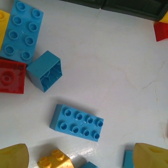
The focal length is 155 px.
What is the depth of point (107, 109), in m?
0.233
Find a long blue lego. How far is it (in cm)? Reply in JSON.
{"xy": [77, 122], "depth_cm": 18.8}
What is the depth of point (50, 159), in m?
0.175
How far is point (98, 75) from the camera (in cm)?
22.7
